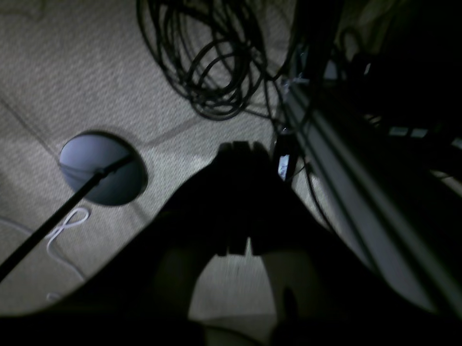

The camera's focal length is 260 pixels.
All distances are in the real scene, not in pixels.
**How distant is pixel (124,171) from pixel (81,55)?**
The distance is about 0.297 m.

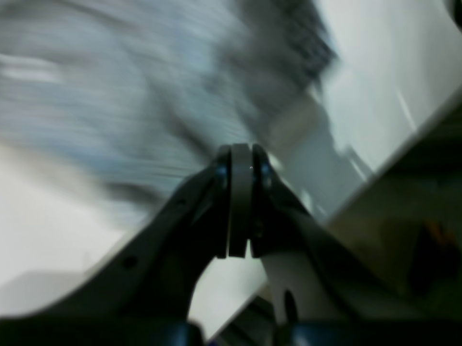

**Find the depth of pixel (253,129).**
Somewhere near 0.204 m.

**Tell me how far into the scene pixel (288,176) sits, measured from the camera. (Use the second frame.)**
Maybe 0.214 m.

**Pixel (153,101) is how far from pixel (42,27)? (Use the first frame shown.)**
Estimated: 0.283 m.

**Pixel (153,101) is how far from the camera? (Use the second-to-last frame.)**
About 0.653 m.

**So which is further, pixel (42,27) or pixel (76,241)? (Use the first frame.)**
pixel (76,241)

